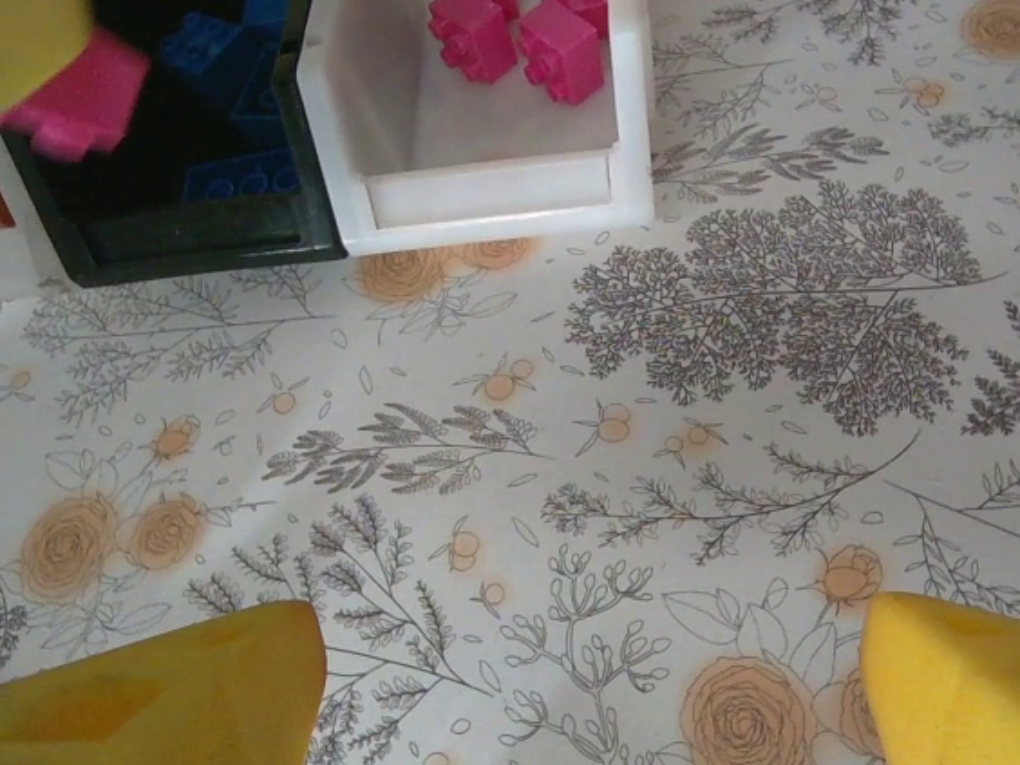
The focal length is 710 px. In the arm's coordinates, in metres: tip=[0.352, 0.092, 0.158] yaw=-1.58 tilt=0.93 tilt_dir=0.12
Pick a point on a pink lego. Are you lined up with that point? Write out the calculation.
Pink lego: pixel (467, 22)
Where the gripper would land, going straight down: (668, 686)
Offset right in the image ≈ -0.066 m
Offset up in the image ≈ 0.267 m
Image right, in the arm's axes = (cos(yaw), sin(yaw)) = (cos(-1.58), sin(-1.58)) = (-0.009, -1.000)
Image up, in the arm's axes = (-sin(yaw), cos(yaw)) = (1.000, -0.009)
Move = offset right × image right + offset up × image up = -0.066 × (-0.009, -1.000) + 0.267 × (1.000, -0.009) = (0.268, 0.064) m
Goal = tip + move = (0.352, 0.092) + (0.268, 0.064) = (0.620, 0.156) m
Distance to move = √(0.268² + 0.064²) = 0.276 m
Lined up (within 0.02 m)? 0.276 ≥ 0.02, so no
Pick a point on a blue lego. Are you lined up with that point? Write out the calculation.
Blue lego: pixel (266, 2)
Where the gripper would land, going straight down: (668, 686)
Offset right in the image ≈ -0.170 m
Offset up in the image ≈ 0.302 m
Image right, in the arm's axes = (cos(yaw), sin(yaw)) = (cos(-1.58), sin(-1.58)) = (-0.009, -1.000)
Image up, in the arm's axes = (-sin(yaw), cos(yaw)) = (1.000, -0.009)
Move = offset right × image right + offset up × image up = -0.170 × (-0.009, -1.000) + 0.302 × (1.000, -0.009) = (0.304, 0.167) m
Goal = tip + move = (0.352, 0.092) + (0.304, 0.167) = (0.656, 0.259) m
Distance to move = √(0.304² + 0.167²) = 0.347 m
Lined up (within 0.02 m)? 0.347 ≥ 0.02, so no
